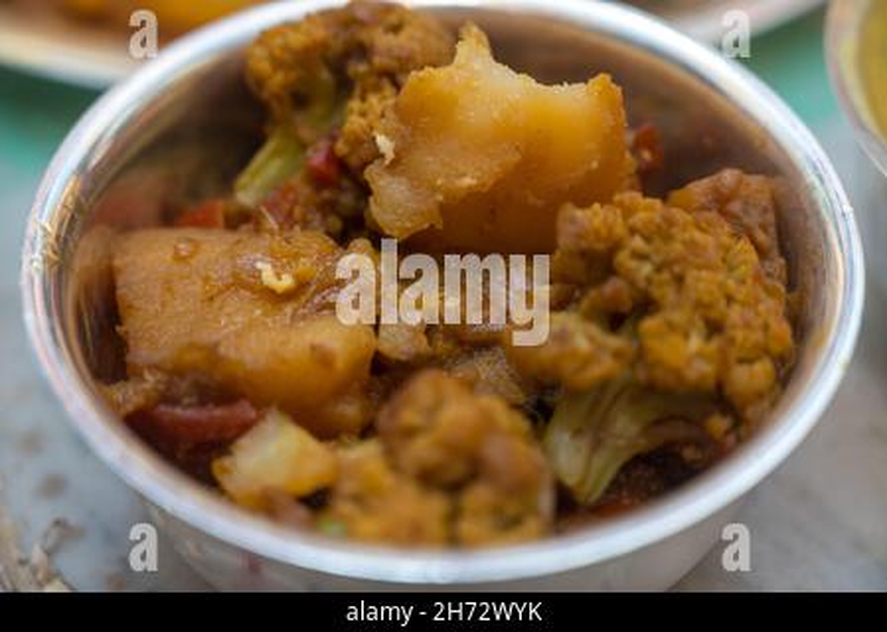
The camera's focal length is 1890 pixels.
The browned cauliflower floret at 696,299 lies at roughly 21.7 centimeters from the camera.
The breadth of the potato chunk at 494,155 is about 3.2 centimeters.
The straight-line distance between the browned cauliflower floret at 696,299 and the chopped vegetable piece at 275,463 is 5.2 centimeters.
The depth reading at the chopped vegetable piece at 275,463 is 21.6 centimeters.
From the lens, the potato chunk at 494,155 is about 23.1 centimeters away.
